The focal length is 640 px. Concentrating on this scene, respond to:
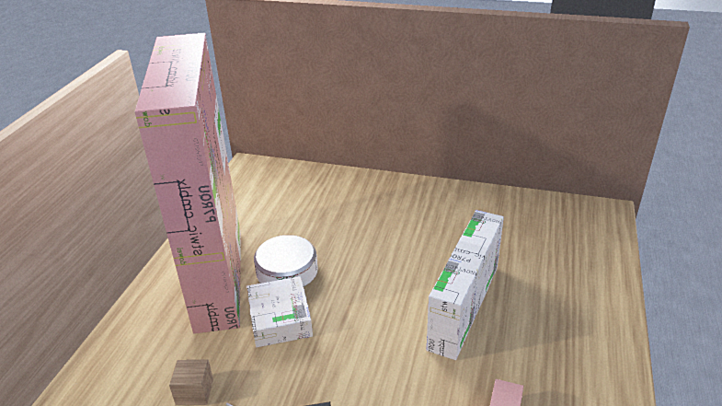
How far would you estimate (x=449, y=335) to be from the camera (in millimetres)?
738

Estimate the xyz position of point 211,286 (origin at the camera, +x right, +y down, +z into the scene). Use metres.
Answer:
(-0.178, 0.099, 0.763)

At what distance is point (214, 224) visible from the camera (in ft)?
2.336

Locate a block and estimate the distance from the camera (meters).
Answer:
(191, 382), 0.697 meters

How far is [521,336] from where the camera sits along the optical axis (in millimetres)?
784

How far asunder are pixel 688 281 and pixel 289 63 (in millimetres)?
1793

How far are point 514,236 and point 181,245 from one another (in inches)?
18.89

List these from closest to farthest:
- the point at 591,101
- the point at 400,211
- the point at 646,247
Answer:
the point at 591,101 < the point at 400,211 < the point at 646,247

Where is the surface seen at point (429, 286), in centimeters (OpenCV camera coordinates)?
(9.1, 11.2, 86.1)

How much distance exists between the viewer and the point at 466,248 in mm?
783

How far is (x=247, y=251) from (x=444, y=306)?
0.339 meters

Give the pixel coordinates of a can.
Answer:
[286, 260]

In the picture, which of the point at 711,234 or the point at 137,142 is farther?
the point at 711,234

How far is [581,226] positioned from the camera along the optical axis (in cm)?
95.8

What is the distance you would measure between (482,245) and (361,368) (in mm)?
208

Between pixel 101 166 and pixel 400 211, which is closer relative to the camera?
pixel 400 211

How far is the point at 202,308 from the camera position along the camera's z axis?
2.562ft

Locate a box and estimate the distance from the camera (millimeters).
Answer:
[192,179], 675 millimeters

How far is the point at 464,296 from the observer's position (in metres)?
0.715

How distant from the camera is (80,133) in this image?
3.376 feet
